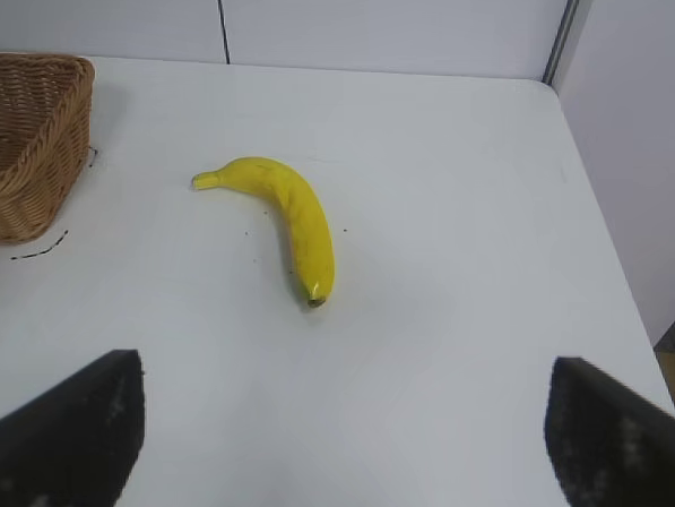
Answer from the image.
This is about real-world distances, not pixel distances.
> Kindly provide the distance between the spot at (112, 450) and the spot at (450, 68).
627 millimeters
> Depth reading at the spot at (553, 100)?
623 millimeters
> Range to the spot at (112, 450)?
107 millimeters
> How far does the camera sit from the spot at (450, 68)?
658 millimeters
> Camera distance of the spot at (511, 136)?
583 millimeters
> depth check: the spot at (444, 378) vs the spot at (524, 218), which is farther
the spot at (524, 218)
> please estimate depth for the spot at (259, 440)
374 millimeters
